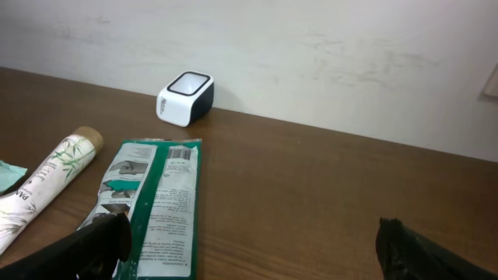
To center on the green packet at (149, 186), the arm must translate left.
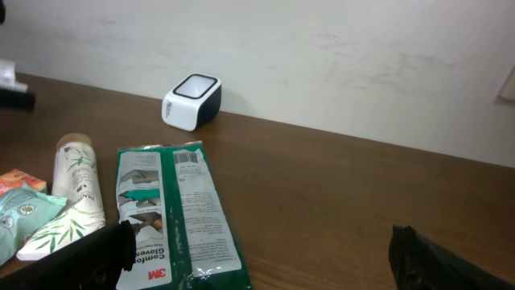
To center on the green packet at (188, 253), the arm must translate left.
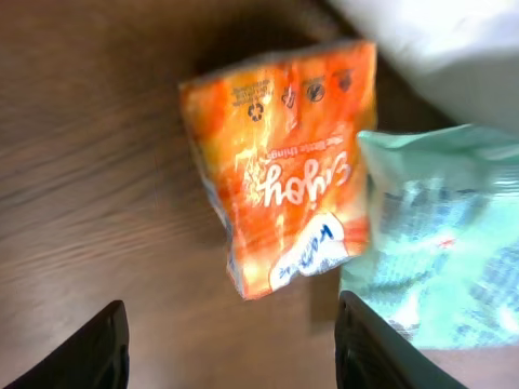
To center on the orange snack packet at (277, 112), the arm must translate right.
